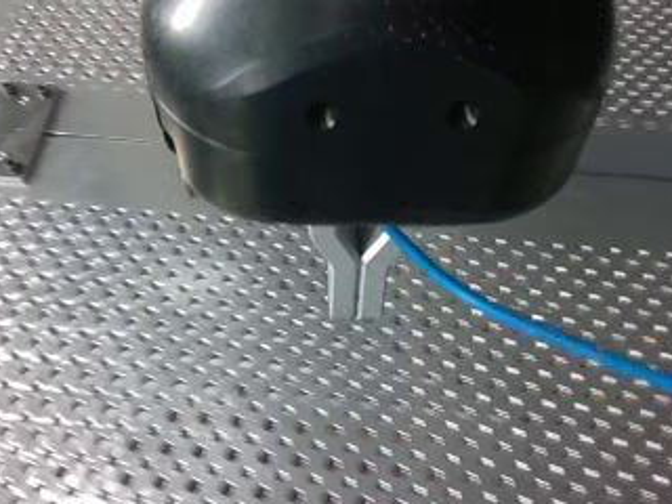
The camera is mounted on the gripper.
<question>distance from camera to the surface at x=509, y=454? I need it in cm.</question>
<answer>38.5</answer>
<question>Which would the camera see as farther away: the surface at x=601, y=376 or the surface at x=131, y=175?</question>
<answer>surface at x=131, y=175</answer>
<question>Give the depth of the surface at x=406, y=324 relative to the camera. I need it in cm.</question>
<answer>43.0</answer>
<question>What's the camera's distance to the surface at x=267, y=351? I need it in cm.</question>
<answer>41.7</answer>
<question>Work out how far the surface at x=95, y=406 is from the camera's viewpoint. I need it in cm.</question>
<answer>39.2</answer>
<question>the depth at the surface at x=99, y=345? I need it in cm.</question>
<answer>41.6</answer>
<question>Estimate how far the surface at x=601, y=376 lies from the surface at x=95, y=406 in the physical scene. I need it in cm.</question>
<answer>32.0</answer>
